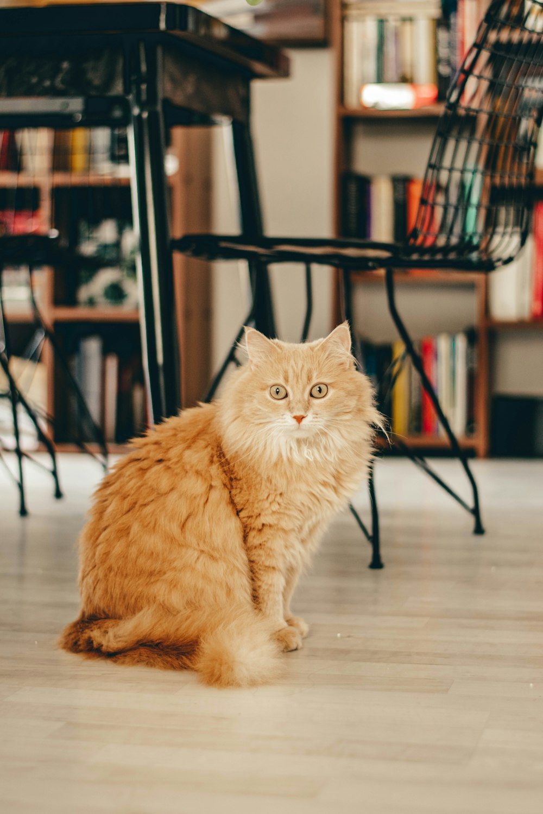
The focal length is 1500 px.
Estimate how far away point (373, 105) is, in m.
3.292
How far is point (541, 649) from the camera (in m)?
1.973
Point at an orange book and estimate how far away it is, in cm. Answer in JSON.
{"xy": [412, 201], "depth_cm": 327.3}
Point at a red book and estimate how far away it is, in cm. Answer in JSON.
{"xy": [432, 377], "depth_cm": 326.1}
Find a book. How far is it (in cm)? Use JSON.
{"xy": [460, 385], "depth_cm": 324.6}
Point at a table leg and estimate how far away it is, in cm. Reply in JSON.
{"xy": [155, 234], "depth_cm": 222.8}
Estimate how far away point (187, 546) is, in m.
1.953
